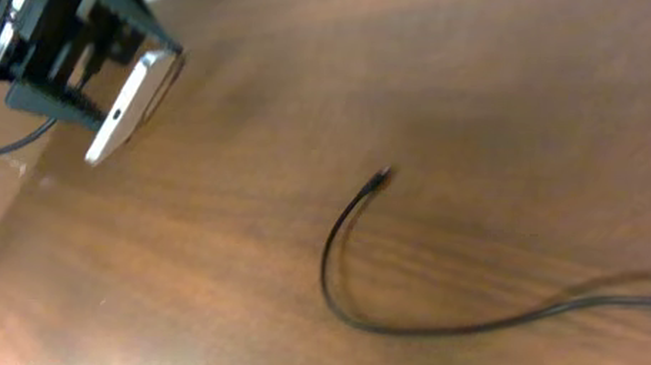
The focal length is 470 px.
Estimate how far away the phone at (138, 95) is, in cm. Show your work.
True size: about 8.2 cm
Edge pixels: (91, 165), (169, 51)
Size in the image = sqrt((169 - 91)^2 + (165 - 51)^2) = 138 px
Distance from the camera = focal length * true size / size in the image = 470 * 8.2 / 138 = 27.9 cm
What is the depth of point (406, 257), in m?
0.337
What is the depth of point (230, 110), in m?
0.571
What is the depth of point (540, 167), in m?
0.310
